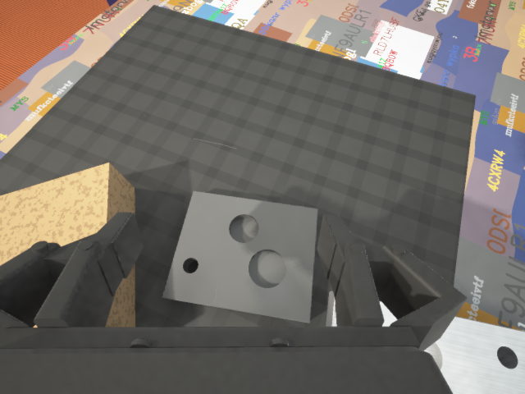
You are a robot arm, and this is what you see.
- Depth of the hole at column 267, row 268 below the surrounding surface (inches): 0.2 in
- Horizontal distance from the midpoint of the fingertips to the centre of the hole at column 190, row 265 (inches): 1.2 in
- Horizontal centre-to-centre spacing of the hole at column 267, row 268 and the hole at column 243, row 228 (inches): 1.2 in
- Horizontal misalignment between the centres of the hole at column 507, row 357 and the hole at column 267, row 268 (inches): 5.4 in
